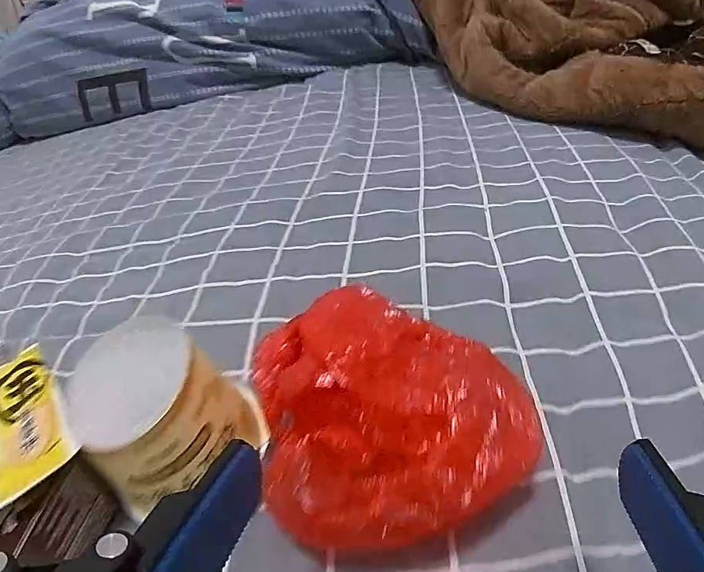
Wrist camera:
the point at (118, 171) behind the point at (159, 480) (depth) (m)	0.385
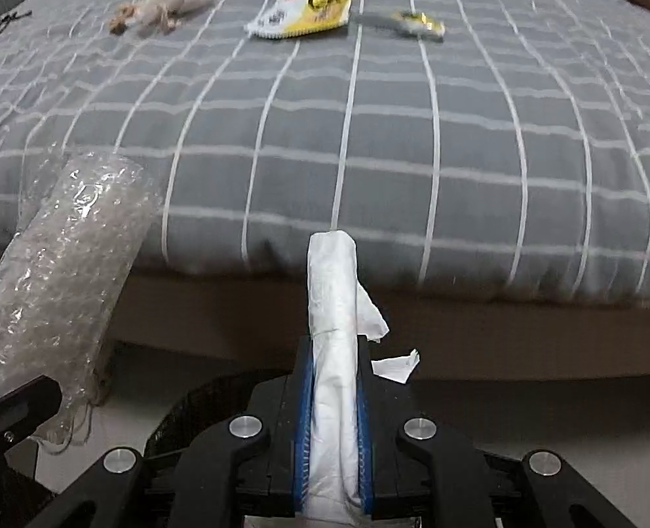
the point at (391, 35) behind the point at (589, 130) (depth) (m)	0.080
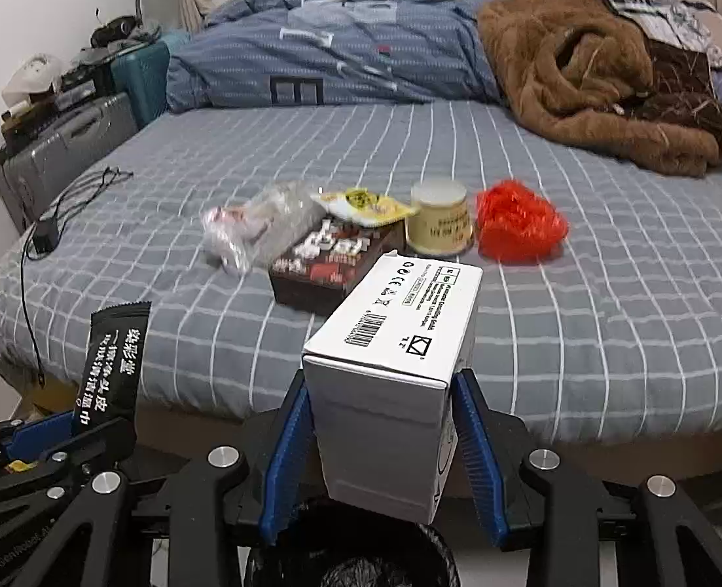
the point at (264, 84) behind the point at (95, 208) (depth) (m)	0.337
